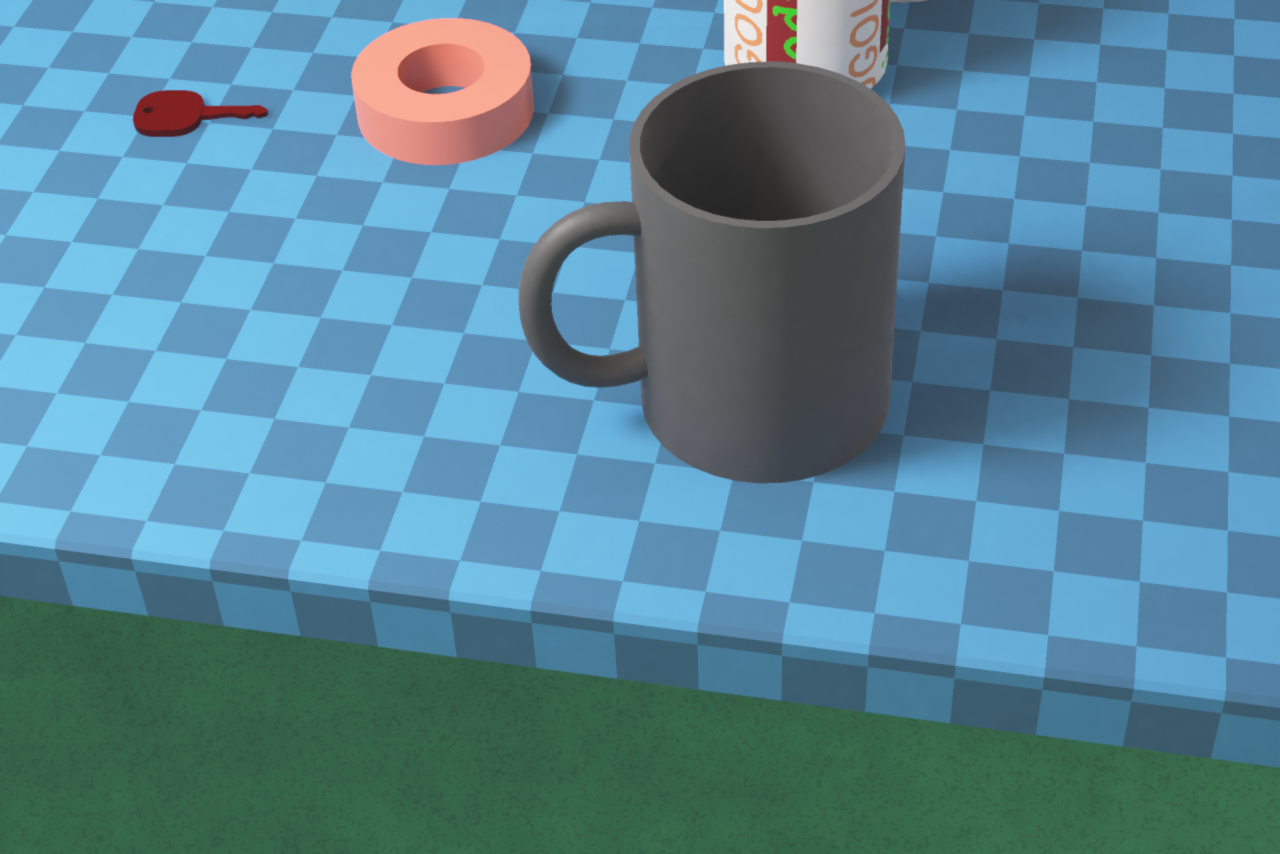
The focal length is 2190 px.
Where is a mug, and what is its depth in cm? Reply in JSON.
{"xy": [749, 297], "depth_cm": 61.8}
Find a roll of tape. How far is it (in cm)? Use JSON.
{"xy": [448, 116], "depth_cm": 77.9}
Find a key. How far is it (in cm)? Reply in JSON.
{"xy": [183, 113], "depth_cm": 81.3}
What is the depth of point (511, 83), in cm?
79.2
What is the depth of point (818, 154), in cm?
67.1
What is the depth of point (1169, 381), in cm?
69.6
